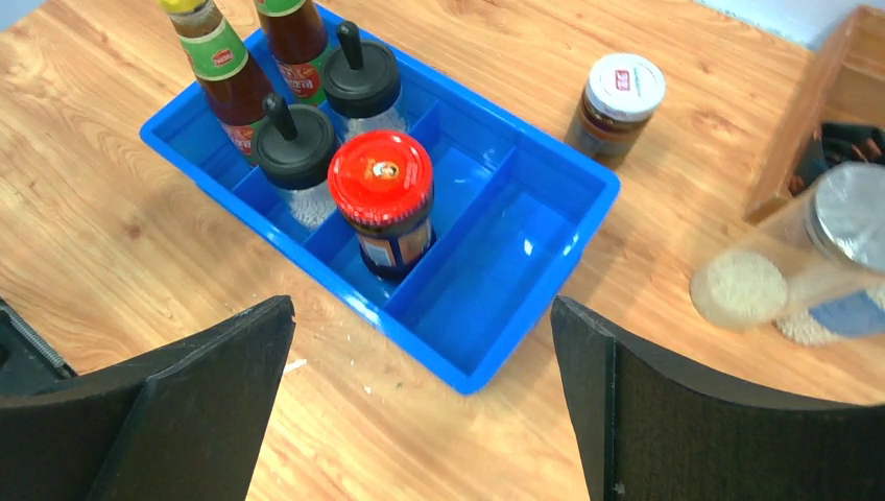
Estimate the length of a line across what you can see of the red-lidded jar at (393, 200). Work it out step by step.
True span ~ 5.6 cm
Edges: (349, 222), (432, 182)
Apparent span = sqrt((432 - 349)**2 + (222 - 182)**2) = 92 px
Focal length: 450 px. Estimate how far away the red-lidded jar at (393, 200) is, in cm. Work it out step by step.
Depth = focal length * true span / apparent span = 450 * 5.6 / 92 = 27.4 cm
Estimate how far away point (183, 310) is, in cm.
39.6
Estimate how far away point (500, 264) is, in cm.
40.1
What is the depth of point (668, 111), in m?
0.464
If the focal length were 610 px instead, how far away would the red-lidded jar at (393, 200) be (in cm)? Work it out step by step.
Depth = focal length * true span / apparent span = 610 * 5.6 / 92 = 37.1 cm
